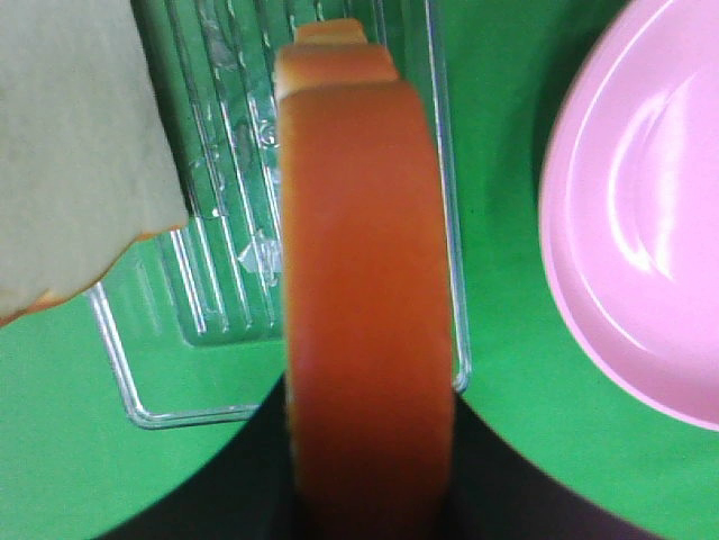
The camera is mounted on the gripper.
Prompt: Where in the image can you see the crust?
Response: x=79, y=169

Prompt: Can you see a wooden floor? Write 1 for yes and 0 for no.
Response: 0

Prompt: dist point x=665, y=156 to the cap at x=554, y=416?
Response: not found

